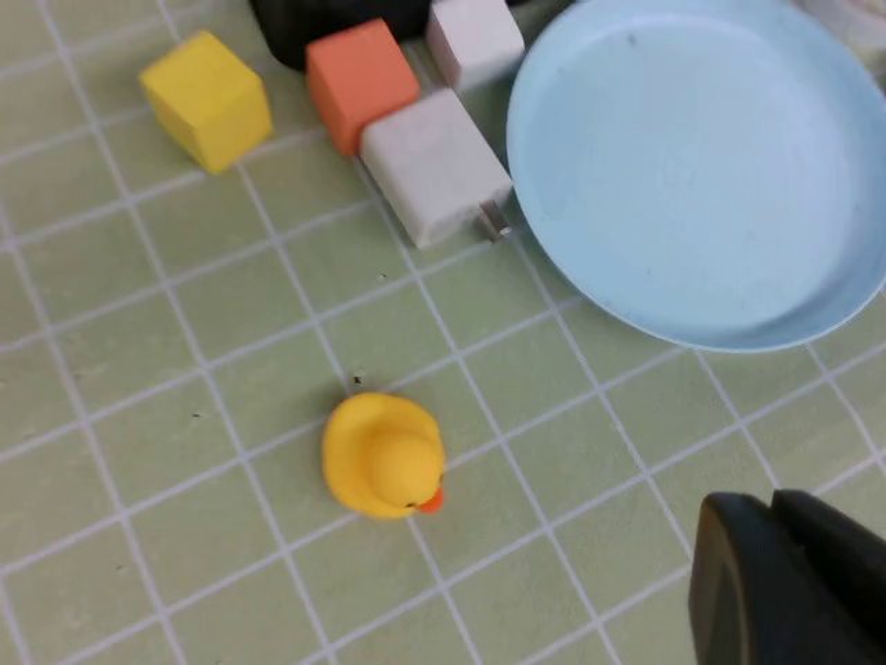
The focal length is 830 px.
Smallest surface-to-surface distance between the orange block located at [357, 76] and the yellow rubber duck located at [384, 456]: 11.1 centimetres
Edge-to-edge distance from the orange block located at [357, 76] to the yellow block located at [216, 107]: 1.9 centimetres
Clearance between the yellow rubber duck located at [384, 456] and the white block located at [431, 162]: 7.0 centimetres
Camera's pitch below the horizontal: 70°
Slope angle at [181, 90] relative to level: 4°
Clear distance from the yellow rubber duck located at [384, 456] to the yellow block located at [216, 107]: 11.8 centimetres
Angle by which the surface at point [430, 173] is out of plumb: 88°
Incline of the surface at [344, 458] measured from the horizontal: 40°
